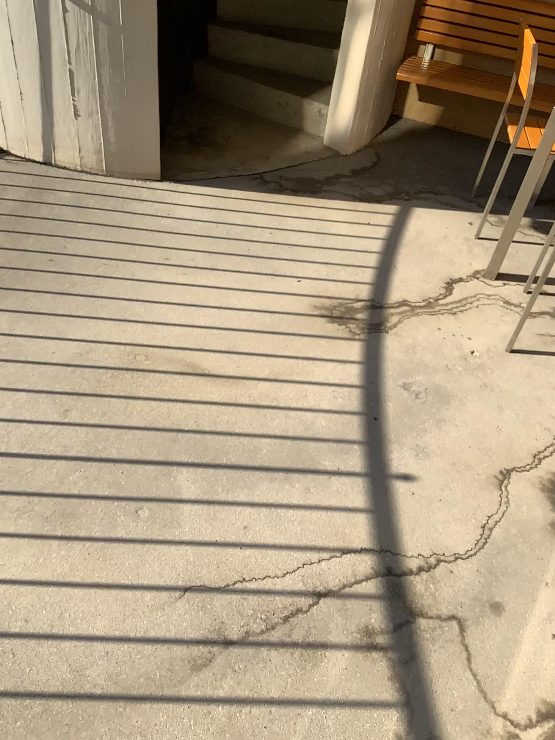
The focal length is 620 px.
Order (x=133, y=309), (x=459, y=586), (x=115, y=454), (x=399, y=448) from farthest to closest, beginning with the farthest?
(x=133, y=309) > (x=399, y=448) > (x=115, y=454) > (x=459, y=586)

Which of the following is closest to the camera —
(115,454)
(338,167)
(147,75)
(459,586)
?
(459,586)

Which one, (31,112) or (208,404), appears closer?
(208,404)

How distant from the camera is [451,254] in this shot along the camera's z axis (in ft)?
9.32

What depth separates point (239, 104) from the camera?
149 inches

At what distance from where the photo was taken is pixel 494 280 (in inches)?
106

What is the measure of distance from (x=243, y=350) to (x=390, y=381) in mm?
530

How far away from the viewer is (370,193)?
321cm

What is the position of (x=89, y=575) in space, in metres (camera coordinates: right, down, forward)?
(-0.46, 0.51, 1.52)

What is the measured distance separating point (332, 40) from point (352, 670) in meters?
3.51

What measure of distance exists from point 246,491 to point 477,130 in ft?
10.1

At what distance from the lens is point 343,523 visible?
1.72 metres

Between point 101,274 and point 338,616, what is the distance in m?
1.56

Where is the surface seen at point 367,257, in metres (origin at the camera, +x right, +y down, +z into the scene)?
(0.39, -0.49, 2.73)

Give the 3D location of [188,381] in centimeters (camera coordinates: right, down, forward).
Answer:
(-30, 5, 205)

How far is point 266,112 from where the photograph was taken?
12.2 ft

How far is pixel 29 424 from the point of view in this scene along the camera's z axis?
1.84 meters

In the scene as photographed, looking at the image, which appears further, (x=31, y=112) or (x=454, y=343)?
(x=31, y=112)

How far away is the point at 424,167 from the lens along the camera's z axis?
3506 mm

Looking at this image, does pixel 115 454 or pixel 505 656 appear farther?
pixel 115 454

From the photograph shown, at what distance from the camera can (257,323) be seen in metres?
2.31

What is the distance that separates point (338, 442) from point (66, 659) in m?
0.95

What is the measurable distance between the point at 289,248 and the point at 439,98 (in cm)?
168
